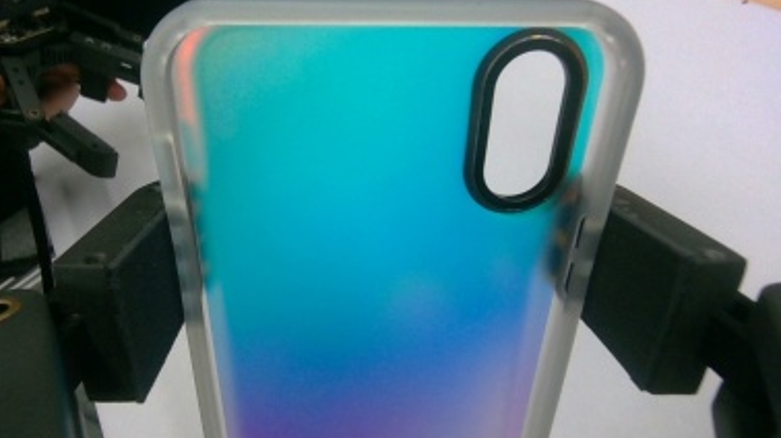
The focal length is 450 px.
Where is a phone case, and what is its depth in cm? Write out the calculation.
Location: (370, 240)
Opposite edges: (170, 226), (604, 226)
Apparent span = 604 - 170 = 434 px
True span ≈ 8.0 cm
Distance = focal length * true span / apparent span = 450 * 8.0 / 434 = 8.3 cm
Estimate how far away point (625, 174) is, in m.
0.260
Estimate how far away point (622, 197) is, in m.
0.085
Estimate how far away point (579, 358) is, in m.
0.215
